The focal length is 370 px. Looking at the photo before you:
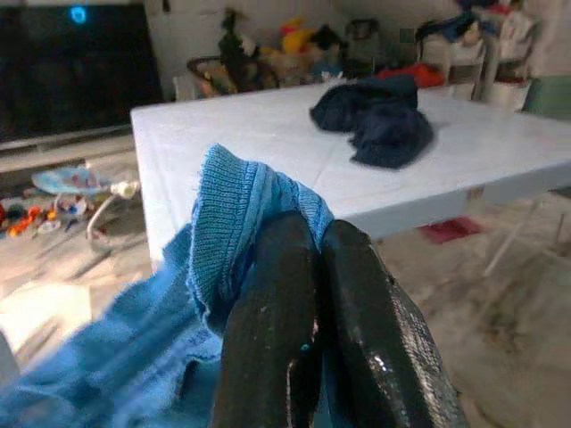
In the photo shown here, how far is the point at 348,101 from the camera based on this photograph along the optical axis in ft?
1.97

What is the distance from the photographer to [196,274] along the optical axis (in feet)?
0.28

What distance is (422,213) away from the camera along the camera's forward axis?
1.424 feet

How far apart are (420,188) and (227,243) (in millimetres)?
396

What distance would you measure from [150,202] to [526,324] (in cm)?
117.6

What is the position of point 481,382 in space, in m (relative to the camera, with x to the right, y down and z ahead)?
(0.507, 0.444, 0.947)

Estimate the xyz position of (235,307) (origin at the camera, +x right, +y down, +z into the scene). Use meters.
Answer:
(-0.010, 0.017, 0.067)

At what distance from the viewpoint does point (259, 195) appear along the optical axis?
0.301ft

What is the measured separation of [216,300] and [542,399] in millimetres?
1136

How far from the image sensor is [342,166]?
19.93 inches

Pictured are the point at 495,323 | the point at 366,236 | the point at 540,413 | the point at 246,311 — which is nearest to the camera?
the point at 246,311

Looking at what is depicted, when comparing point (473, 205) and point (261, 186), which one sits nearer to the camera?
point (261, 186)

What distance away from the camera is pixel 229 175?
9.2 centimetres

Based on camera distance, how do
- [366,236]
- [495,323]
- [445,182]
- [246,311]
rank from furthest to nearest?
[495,323] > [445,182] > [366,236] > [246,311]

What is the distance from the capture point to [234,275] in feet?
0.29

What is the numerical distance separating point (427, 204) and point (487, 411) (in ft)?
2.43

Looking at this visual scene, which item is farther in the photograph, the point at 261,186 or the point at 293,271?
the point at 261,186

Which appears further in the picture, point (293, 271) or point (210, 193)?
point (210, 193)

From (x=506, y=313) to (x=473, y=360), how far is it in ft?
0.81

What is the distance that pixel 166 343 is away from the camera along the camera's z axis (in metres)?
0.11

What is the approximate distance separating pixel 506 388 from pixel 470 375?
0.08 m

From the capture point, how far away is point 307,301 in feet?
0.20

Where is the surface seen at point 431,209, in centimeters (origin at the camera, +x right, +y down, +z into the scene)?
(17.3, -0.5, 43.7)
